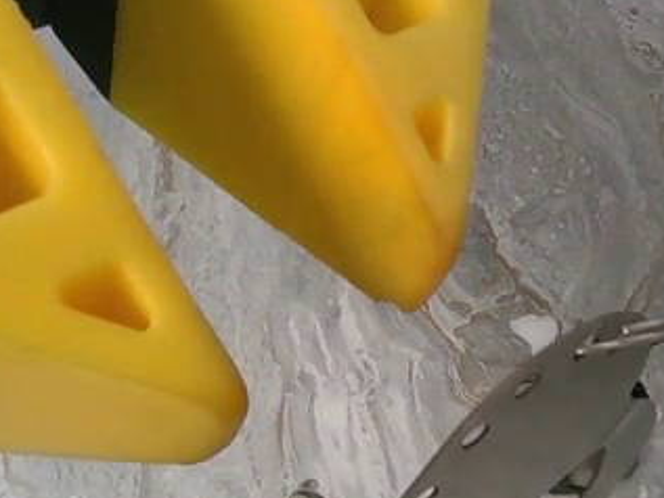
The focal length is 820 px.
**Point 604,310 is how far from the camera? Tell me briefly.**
Point 604,310 appears at a camera distance of 33.8 cm.

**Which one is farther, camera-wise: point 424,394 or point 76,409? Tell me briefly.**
Measured from the camera, the farther of point 424,394 and point 76,409 is point 424,394.

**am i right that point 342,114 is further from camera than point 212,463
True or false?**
false

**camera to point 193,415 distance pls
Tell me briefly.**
The z-distance from the camera to point 193,415 is 6.4 cm.

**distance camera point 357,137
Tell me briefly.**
In this image, the depth of point 357,137 is roughly 8.2 cm.

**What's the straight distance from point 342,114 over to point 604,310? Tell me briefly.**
The vector from point 342,114 to point 604,310 has a length of 28.3 cm.

